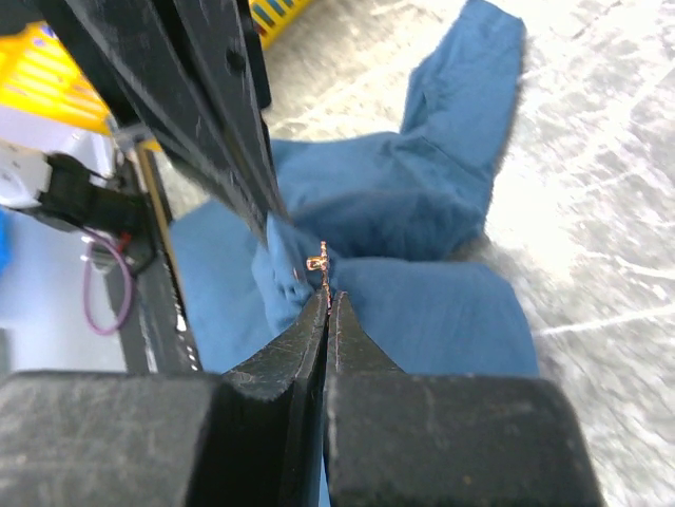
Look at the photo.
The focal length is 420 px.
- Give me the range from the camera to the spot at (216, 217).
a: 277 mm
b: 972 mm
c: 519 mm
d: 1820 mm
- c
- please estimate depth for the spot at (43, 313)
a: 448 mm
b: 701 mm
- b
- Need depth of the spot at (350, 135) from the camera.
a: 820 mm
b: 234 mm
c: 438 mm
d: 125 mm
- c
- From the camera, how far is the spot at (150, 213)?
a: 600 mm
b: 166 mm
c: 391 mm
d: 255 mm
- a
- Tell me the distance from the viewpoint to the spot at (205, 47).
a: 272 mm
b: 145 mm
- b
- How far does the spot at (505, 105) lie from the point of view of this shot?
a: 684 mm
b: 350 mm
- b
